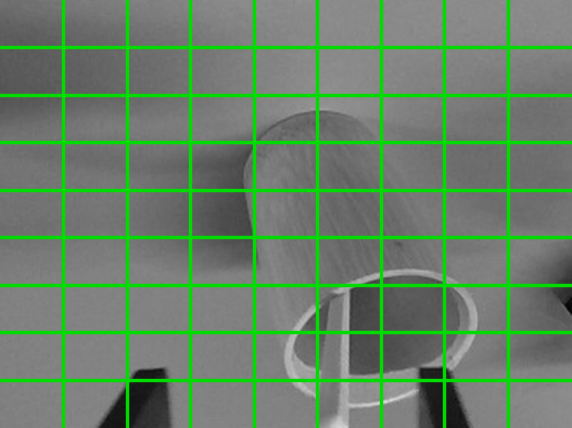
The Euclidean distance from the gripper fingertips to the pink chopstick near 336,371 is 1.5 inches.
